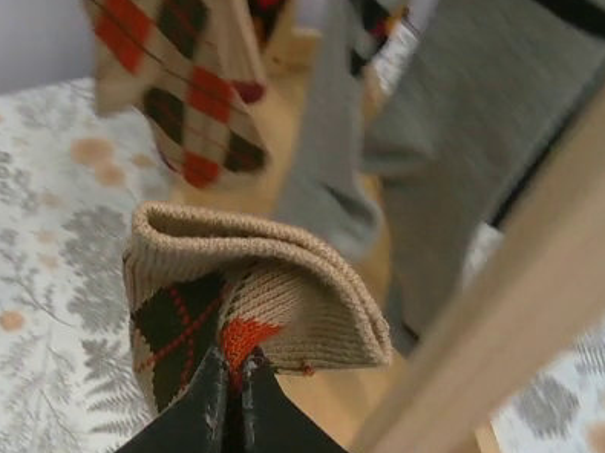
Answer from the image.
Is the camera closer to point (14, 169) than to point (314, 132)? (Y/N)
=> N
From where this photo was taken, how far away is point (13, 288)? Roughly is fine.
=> roughly 51 cm
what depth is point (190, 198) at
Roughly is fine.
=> roughly 55 cm
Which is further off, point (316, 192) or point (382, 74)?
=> point (382, 74)
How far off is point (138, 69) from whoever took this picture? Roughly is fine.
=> roughly 38 cm
